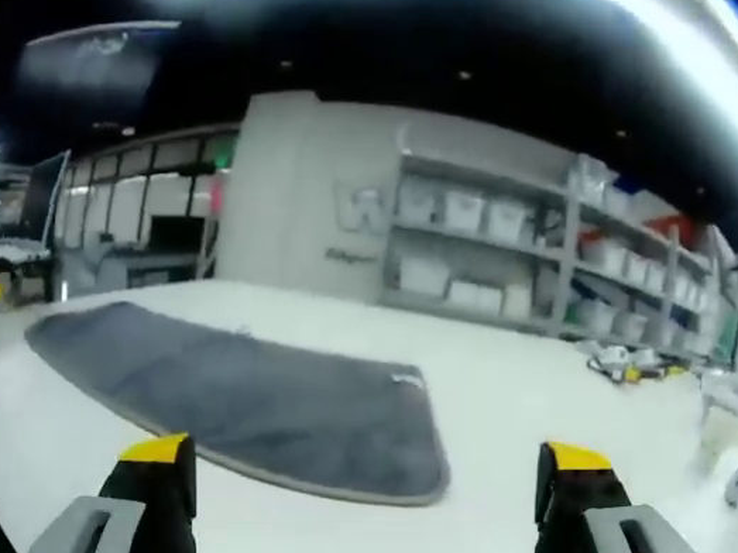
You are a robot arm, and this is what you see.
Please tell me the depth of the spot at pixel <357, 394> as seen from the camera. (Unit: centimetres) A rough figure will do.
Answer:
That's 38 centimetres.
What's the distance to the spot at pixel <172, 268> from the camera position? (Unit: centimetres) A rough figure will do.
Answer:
The depth is 231 centimetres.
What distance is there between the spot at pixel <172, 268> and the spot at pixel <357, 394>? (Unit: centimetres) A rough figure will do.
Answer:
The distance is about 263 centimetres.
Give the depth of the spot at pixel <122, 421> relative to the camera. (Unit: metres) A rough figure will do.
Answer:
Somewhere near 0.19 metres.
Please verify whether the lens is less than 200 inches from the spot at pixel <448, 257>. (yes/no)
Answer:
Yes
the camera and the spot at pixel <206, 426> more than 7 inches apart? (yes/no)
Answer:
Yes
